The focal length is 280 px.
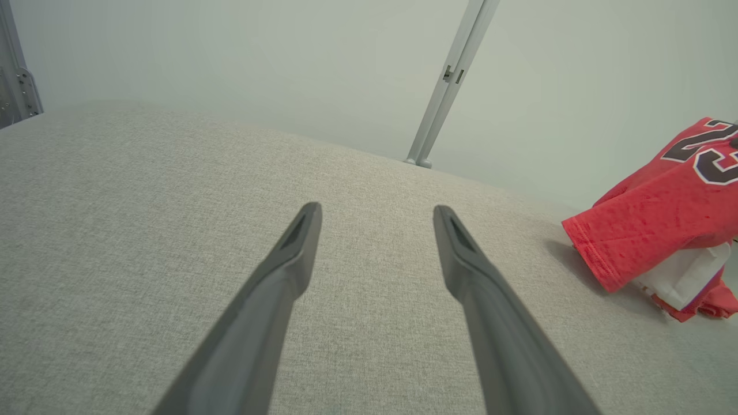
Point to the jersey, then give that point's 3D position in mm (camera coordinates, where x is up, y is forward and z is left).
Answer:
(651, 230), at (-36, 284, -302)

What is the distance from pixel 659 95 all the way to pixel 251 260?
43.01 inches

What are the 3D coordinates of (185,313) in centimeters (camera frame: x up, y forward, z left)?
(-7.4, 17.4, 11.5)

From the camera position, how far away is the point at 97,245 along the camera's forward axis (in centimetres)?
19.1

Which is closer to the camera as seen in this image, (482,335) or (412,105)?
(482,335)

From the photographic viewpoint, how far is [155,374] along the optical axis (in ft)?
0.483

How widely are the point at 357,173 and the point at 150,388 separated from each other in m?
0.284

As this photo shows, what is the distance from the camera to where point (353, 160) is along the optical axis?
40.7 centimetres

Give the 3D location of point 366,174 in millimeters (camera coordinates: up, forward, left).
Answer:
(30, 376, 0)

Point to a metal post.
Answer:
(447, 75)

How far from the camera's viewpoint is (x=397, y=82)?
668 millimetres

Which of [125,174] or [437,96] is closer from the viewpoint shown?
[125,174]

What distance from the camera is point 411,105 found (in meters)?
0.702

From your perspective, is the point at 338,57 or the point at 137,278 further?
the point at 338,57

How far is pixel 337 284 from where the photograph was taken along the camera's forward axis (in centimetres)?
22.1

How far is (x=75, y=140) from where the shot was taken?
0.906ft

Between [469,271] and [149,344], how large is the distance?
0.608 feet

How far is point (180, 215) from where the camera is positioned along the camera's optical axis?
232 mm

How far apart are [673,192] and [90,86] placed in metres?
1.052
